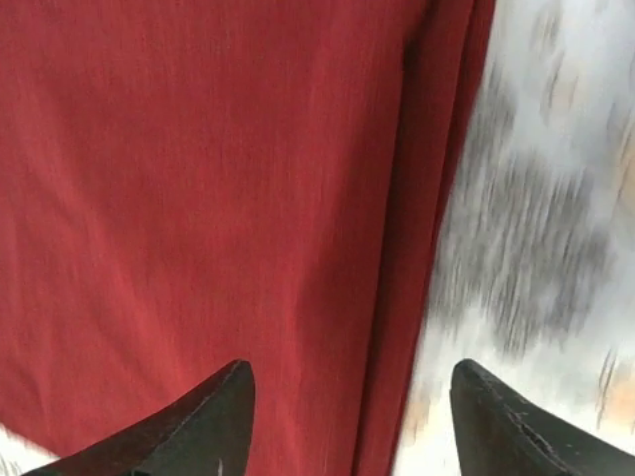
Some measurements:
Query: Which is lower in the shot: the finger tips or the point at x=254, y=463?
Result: The point at x=254, y=463.
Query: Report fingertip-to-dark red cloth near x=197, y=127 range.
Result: ~95 mm.
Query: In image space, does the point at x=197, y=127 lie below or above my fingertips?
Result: Above.
